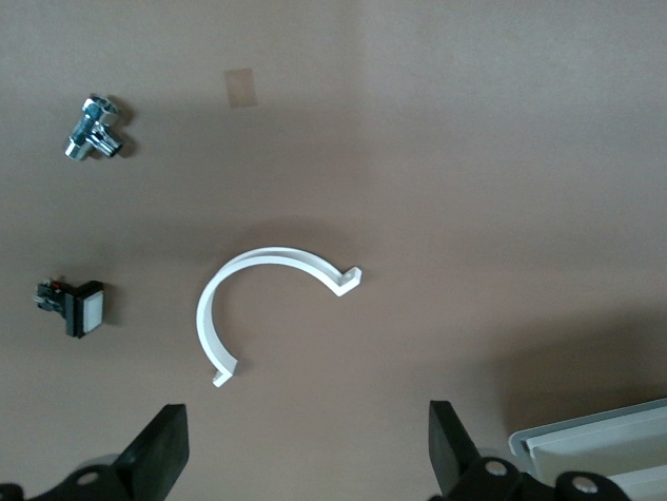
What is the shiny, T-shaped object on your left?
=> A metal pipe fitting.
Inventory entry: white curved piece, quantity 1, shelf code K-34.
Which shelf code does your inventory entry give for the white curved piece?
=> The entry gives shelf code K-34.
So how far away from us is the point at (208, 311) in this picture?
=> About 0.414 metres.
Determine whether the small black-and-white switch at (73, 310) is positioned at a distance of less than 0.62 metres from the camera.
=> Yes.
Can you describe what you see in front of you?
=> I see a plain brownish-grey surface with a few small items spread out on it, including a white curved piece near the middle and two other parts on the left. Part of a pale, open container is visible at the lower right. My black gripper fingers show along the bottom edge.
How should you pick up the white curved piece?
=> I should grip it gently across its thin band, so that I don't bend the open arc.
